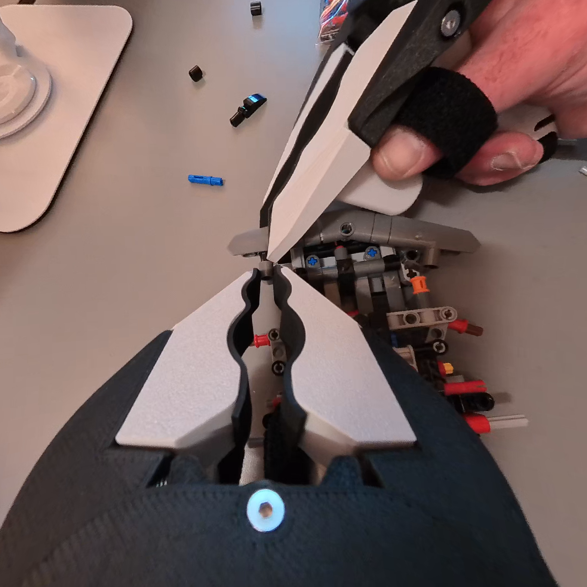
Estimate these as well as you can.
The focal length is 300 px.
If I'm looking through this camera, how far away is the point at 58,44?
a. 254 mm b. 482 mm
a
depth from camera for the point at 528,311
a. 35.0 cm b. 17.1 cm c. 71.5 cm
b
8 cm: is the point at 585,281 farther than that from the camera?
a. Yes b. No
a
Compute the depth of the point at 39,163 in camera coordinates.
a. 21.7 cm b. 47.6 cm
a
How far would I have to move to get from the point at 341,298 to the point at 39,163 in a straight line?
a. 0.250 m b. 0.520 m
a
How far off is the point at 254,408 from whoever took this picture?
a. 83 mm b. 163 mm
b
